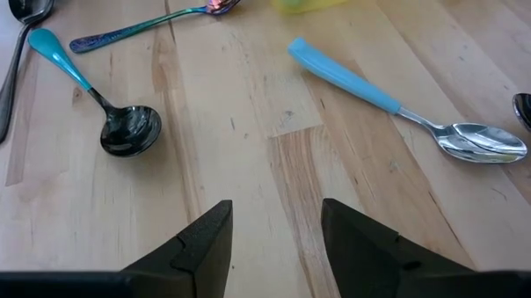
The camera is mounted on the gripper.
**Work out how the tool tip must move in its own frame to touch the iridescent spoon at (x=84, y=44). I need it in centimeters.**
left: 15.7 cm / up: 6.7 cm / forward: 16.9 cm

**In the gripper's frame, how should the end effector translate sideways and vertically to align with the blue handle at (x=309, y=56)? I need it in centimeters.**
right: 3.0 cm / up: 5.6 cm

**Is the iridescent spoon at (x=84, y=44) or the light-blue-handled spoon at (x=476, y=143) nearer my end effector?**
the light-blue-handled spoon

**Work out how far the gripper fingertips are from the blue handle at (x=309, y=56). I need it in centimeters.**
about 13.5 cm

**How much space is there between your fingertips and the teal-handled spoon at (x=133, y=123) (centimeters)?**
about 12.3 cm

